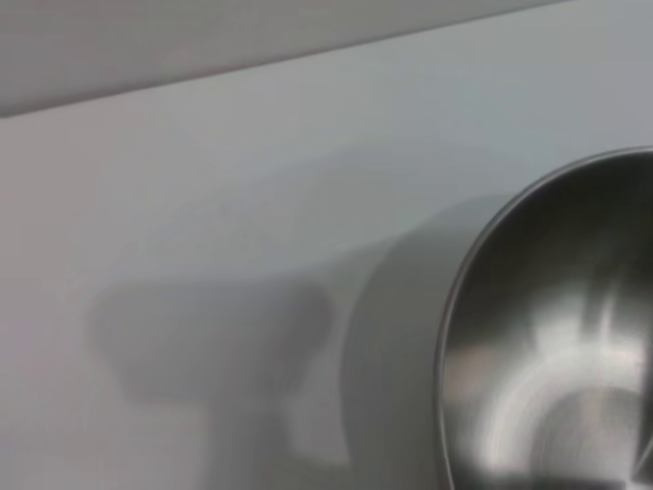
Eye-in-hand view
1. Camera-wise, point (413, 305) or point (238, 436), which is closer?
point (238, 436)
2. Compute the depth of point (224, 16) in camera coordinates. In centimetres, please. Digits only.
32.8
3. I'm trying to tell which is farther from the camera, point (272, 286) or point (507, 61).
point (507, 61)
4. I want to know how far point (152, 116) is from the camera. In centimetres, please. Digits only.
33.8
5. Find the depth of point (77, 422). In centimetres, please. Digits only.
25.6
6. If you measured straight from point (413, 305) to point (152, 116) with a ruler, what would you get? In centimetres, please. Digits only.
17.2
